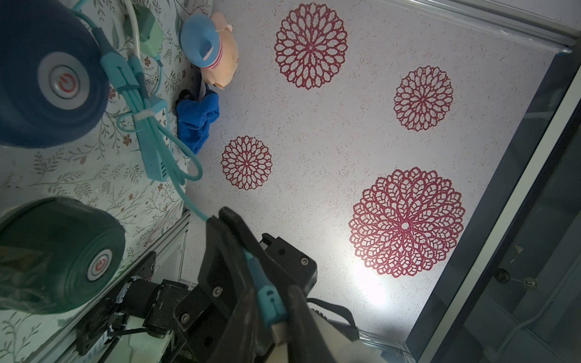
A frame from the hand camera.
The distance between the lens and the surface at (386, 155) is 65.2 cm.
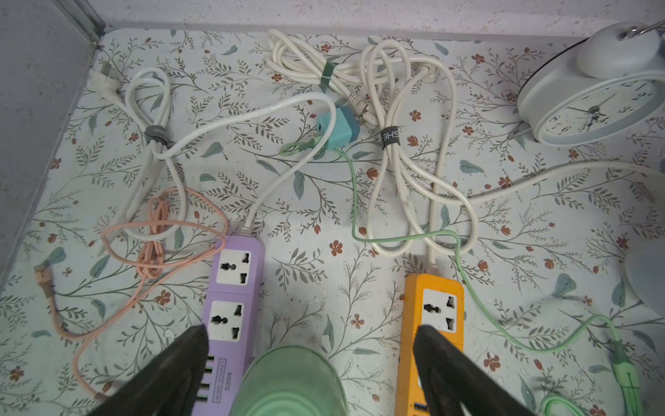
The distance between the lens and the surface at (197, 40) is 37.8 cm.
